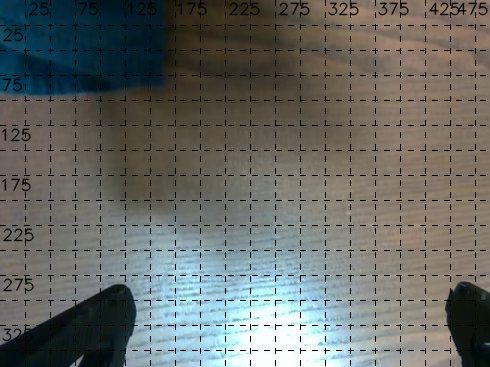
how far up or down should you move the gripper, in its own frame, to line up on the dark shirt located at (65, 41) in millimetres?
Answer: Jog 65 millimetres up.
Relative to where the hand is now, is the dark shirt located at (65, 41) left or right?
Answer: The answer is left.
